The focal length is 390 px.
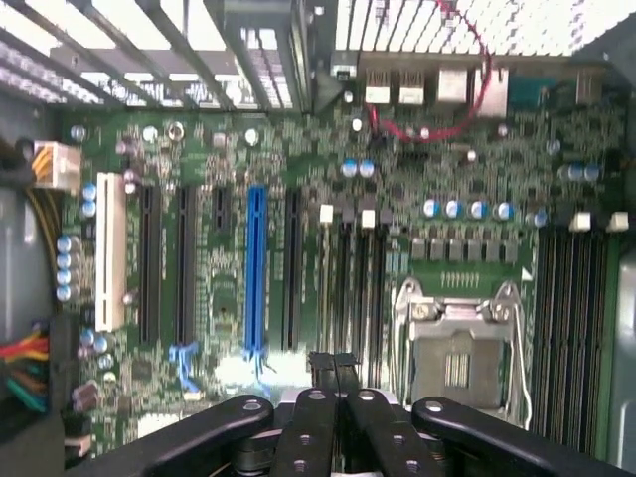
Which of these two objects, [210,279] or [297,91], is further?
[210,279]

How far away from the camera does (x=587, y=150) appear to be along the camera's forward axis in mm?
222

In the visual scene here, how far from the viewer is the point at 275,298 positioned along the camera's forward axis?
22.6 centimetres

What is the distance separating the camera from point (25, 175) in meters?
0.183

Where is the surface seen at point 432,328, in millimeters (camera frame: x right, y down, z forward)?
(65, 48, 218)

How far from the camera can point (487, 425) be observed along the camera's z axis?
93 mm

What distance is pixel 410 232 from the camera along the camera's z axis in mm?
224

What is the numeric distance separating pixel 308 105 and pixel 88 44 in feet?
0.343

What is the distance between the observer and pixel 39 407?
0.204 m

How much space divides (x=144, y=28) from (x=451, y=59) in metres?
0.136

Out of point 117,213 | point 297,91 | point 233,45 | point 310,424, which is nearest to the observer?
point 310,424

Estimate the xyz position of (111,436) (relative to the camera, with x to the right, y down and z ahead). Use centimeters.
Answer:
(-12.2, 11.6, 23.1)

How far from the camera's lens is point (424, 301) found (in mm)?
222

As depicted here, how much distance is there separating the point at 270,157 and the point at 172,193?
60mm

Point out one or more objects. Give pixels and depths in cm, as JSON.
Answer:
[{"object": "empty processor socket", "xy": [459, 348], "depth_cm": 22.3}, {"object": "green board", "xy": [229, 258], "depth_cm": 22.6}, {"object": "green motherboard", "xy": [398, 189], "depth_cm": 22.3}]

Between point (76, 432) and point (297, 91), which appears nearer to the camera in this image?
point (297, 91)

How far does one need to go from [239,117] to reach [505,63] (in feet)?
0.463

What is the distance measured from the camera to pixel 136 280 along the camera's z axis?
22.7 centimetres
